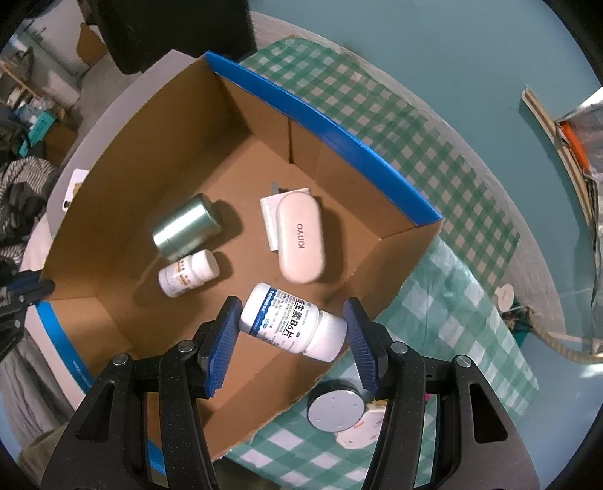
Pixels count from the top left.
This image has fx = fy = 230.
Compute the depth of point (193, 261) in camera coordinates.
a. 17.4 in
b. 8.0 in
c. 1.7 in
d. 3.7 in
b.
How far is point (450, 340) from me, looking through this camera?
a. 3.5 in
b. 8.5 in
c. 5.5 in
b.
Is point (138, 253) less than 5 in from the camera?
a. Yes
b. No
b.
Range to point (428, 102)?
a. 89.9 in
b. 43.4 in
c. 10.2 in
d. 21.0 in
d.
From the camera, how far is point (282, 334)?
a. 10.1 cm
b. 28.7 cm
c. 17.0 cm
a.
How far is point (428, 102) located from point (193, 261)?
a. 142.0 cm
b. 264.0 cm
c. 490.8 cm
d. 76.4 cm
d.
